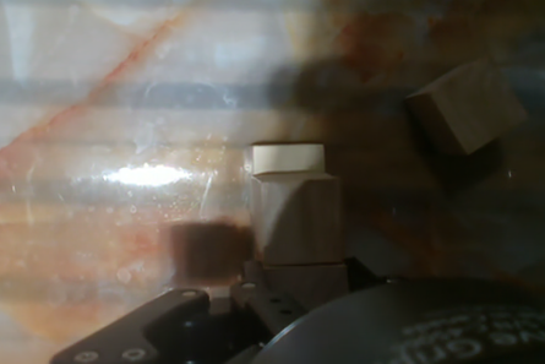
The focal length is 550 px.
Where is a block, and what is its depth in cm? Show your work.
Pixel: (466, 107)
Endpoints: (445, 74), (488, 143)
Span in the image = √((488 − 445)² + (143 − 74)²) = 81 px
Real span ≈ 3.2 cm
Depth = focal length × real span ÷ span in the image = 550 × 3.2 ÷ 81 = 21.7 cm
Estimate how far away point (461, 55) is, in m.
0.253
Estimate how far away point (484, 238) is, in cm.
25.4
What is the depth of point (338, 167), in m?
0.254
